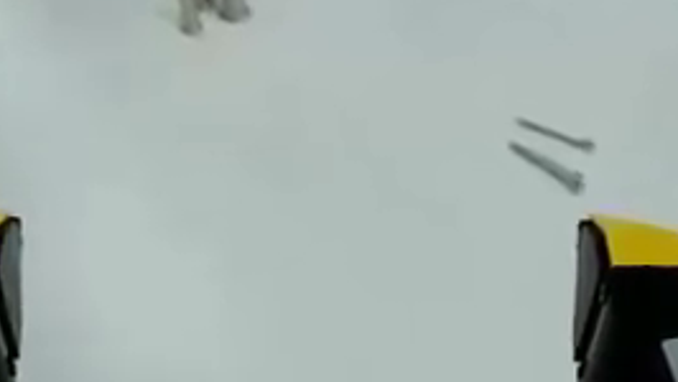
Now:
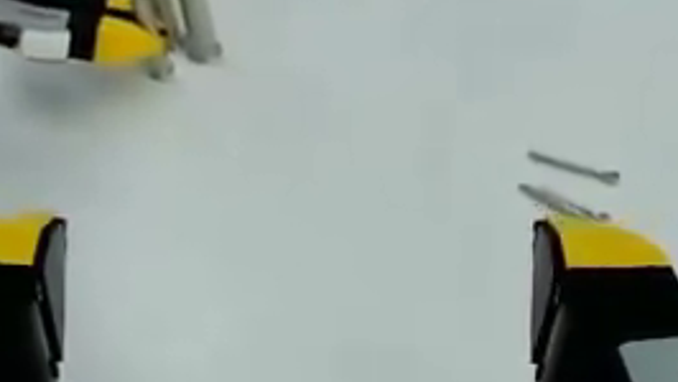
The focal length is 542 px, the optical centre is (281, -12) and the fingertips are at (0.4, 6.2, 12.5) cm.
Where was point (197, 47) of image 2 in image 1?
[229, 8]
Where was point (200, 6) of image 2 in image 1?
out of view
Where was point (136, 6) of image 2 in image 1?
out of view
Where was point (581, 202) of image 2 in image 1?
[560, 163]
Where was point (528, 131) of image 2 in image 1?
[518, 103]
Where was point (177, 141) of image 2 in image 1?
[199, 96]
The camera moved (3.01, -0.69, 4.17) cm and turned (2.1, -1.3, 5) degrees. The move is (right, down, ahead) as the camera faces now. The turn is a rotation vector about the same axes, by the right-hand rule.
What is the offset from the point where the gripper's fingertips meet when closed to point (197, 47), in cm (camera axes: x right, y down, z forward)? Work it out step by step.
In image 1: (229, 8)
Lens distortion: small
Without the rotation = (229, 8) rotated by (-2.1, 1.3, -5) degrees = (244, 32)
Shift in x = 244 - 197 = 47 px
Pixels from centre = 244 - 281 = -37 px
Depth = (focal length * move right - pixels from centre * move ahead) / shift = (542 * 3.01 - (-37) * 4.17) / 47 = (1631.42 - (-154.29)) / 47 = 1785.71 / 47 = 38.0 cm
Right of the camera = (x - centre x) * depth / focal length = (197 - 281) * 38.0 / 542 = -5.9 cm
Down from the camera = (y - centre y) * depth / focal length = (47 - (-12)) * 38.0 / 542 = 4.1 cm
Offset = (right, down, depth) - fingertips = (-5.9, 4.1, 38.0) - (0.4, 6.2, 12.5) = (-6.3, -2.1, 25.5) cm
Between the fingers? no
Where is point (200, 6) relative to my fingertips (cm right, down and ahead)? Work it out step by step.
In image 1: out of view, so can't triangulate
Estimated depth: about 37.3 cm
Right of the camera = (x - centre x) * depth / focal length = (200 - 281) * 37.3 / 542 = -5.6 cm
Down from the camera = (y - centre y) * depth / focal length = (6 - (-12)) * 37.3 / 542 = 1.2 cm
Offset = (right, down, depth) - fingertips = (-5.6, 1.2, 37.3) - (0.4, 6.2, 12.5) = (-6.0, -5.0, 24.8) cm
Between the fingers? no
